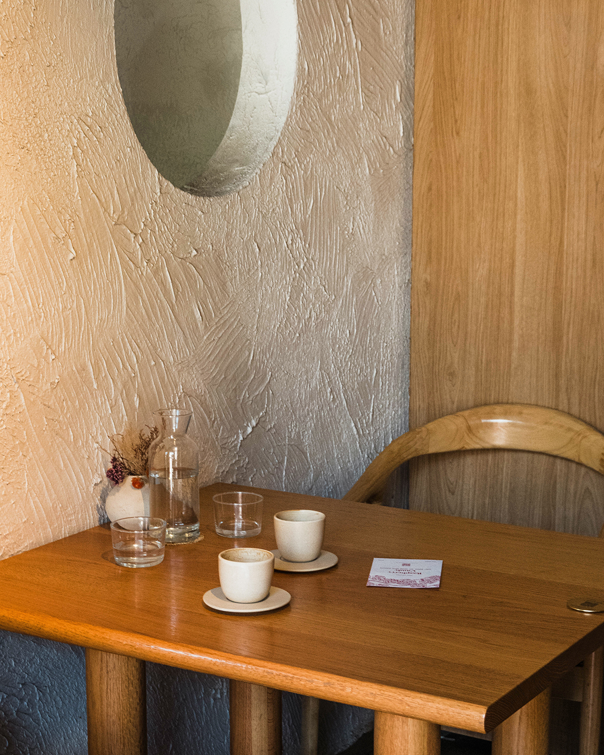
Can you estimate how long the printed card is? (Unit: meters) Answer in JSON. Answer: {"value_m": 0.11}
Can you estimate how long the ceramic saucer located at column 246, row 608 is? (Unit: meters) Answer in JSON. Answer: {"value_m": 0.13}
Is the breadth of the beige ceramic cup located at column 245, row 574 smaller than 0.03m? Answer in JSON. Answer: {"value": false}
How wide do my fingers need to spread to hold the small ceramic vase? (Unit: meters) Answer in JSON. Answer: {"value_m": 0.09}
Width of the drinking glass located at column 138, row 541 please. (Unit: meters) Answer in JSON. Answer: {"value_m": 0.08}
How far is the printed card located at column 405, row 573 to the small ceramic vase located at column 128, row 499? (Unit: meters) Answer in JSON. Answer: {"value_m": 0.51}
